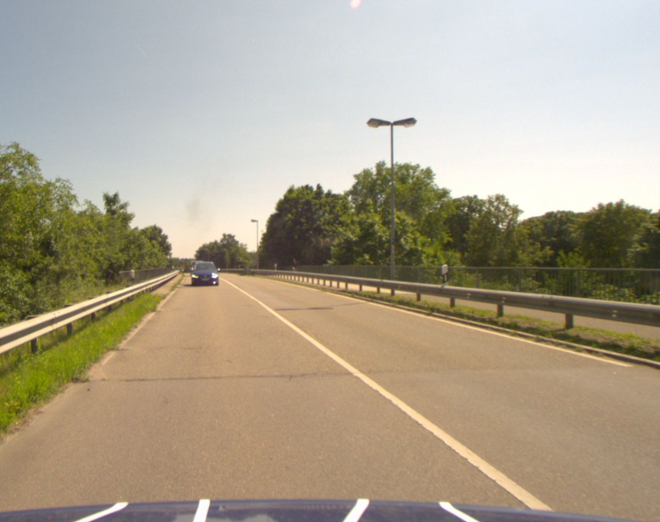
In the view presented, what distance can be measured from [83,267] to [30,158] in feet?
19.4

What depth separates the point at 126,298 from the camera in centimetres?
1325

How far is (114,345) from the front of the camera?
8169 mm

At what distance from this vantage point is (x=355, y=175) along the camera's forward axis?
79.5 meters

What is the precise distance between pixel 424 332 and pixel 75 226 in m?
13.2

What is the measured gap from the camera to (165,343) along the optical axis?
892cm

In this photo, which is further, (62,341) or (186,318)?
(186,318)

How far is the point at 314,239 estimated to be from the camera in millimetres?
57549

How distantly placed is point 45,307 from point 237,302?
19.1ft

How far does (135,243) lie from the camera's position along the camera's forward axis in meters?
28.2

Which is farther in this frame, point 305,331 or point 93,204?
point 93,204

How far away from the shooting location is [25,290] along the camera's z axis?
42.2 ft

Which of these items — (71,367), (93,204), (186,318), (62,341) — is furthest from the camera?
(93,204)

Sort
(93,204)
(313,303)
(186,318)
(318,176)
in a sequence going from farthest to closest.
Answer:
(318,176), (93,204), (313,303), (186,318)

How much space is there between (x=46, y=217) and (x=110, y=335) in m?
9.81

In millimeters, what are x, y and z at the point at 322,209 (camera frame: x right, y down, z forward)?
(-1515, -6398, 60172)

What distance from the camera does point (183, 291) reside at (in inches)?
958

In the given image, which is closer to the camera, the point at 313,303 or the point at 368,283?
the point at 313,303

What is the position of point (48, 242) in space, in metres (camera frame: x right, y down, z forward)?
(-9.62, -0.63, 14.29)

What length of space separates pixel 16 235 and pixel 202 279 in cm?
1498

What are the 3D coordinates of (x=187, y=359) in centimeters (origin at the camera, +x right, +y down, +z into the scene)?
(-243, 168, 761)

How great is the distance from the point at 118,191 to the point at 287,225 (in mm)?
32654

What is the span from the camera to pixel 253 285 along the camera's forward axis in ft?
74.3
